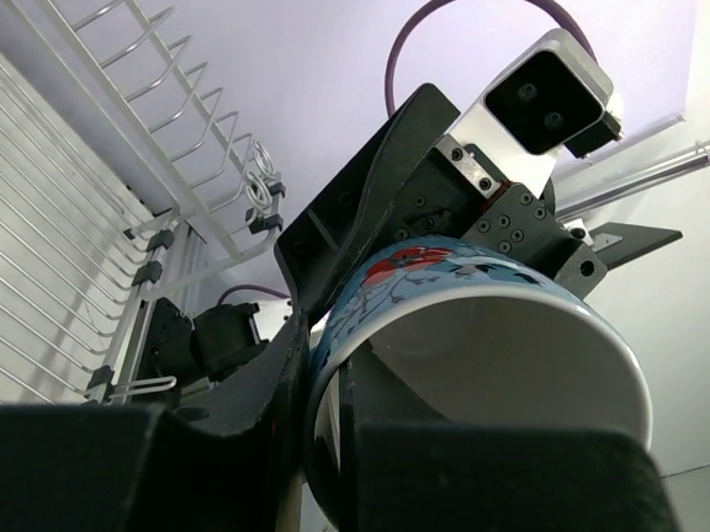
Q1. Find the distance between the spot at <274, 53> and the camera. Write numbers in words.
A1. twenty-five inches

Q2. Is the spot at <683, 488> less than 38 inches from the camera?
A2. no

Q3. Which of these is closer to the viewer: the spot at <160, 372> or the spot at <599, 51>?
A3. the spot at <160, 372>

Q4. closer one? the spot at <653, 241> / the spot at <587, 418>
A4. the spot at <587, 418>

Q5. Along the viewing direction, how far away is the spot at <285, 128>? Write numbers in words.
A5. twenty-eight inches

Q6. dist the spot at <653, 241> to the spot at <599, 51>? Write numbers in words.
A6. twelve inches

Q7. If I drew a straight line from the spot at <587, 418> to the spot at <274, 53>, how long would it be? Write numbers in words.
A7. twenty-five inches

